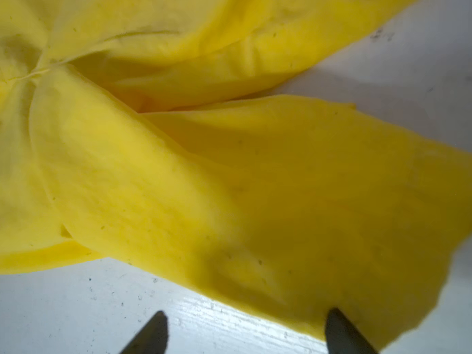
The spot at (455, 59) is 0mm above the table.
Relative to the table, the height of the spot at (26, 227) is 59mm.
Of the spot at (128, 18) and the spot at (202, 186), the spot at (202, 186) is higher.
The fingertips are 62mm off the table.
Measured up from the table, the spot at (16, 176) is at 61mm.
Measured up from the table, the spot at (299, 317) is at 60mm.
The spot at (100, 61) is 42mm above the table.
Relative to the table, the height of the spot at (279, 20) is 20mm.
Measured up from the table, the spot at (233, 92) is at 17mm.
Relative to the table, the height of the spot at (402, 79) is 0mm.
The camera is 151mm above the table.
